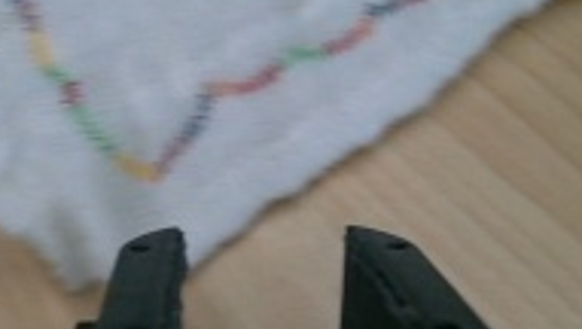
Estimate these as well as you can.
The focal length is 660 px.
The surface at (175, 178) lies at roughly 15.2 centimeters from the camera.
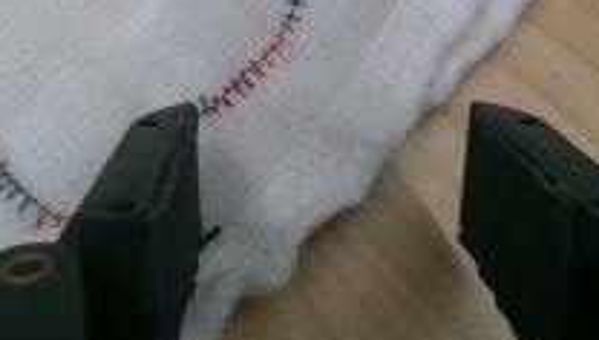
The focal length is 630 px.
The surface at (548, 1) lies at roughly 13.6 centimeters from the camera.
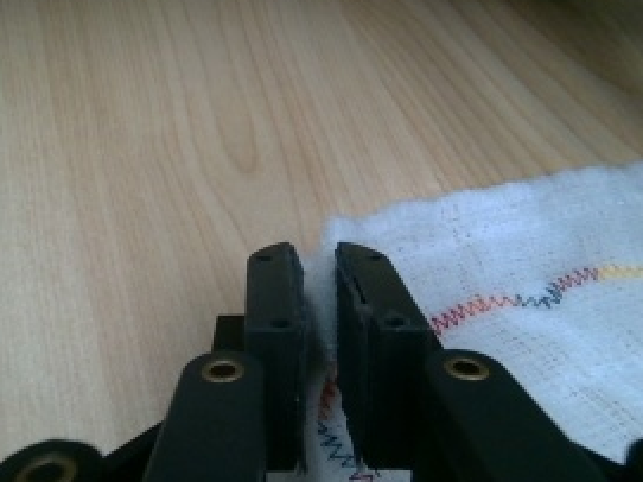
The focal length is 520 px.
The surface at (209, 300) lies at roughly 11.2 centimeters from the camera.
